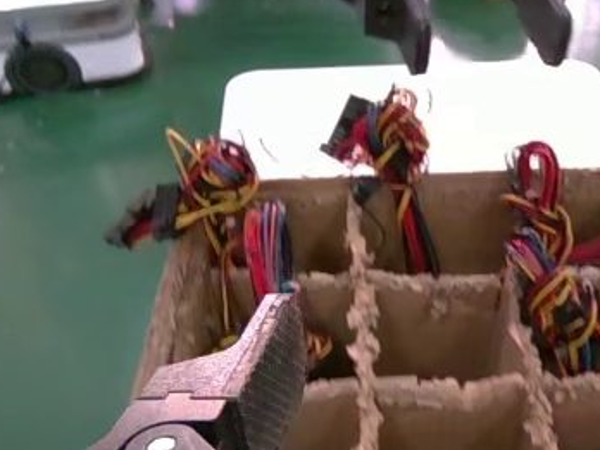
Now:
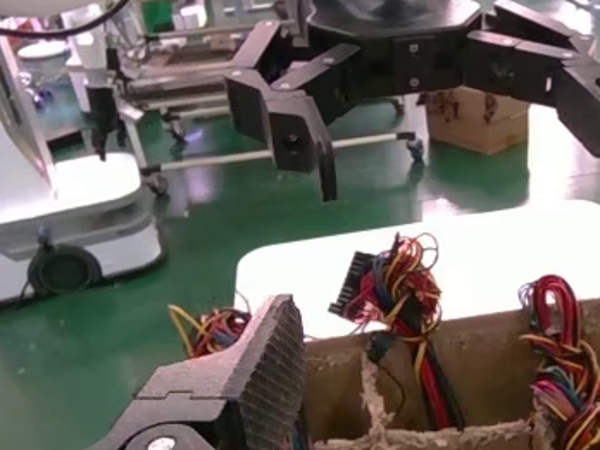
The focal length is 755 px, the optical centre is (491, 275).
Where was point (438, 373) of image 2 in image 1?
[419, 220]
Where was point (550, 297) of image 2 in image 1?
[535, 162]
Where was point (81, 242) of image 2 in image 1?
[61, 41]
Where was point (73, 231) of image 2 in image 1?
[52, 29]
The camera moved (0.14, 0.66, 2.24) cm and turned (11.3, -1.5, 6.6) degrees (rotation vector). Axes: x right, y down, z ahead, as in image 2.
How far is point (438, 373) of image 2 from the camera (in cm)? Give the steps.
Match in image 1: (419, 220)
Lens distortion: small
With the camera's turn undone = (419, 220) rotated by (-11.3, 1.5, -6.6) degrees = (441, 377)
Shift in y = 377 - 373 = 4 px, too small to triangulate
Depth by eye ≈ 49.9 cm
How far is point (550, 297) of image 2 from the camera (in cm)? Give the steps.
Match in image 1: (535, 162)
Lens distortion: small
With the camera's turn undone = (535, 162) rotated by (-11.3, 1.5, -6.6) degrees = (550, 306)
Shift in y = 306 - 297 = 9 px, too small to triangulate
Depth by eye ≈ 49.8 cm
